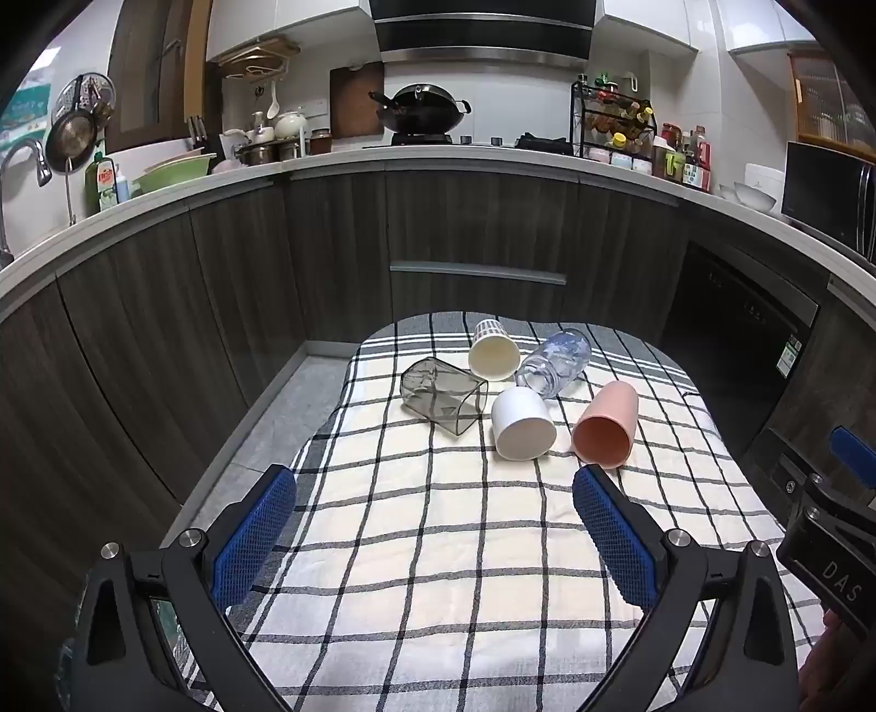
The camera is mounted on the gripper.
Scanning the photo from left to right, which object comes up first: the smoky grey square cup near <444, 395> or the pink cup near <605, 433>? the smoky grey square cup
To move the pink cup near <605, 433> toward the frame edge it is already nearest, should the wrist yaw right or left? left
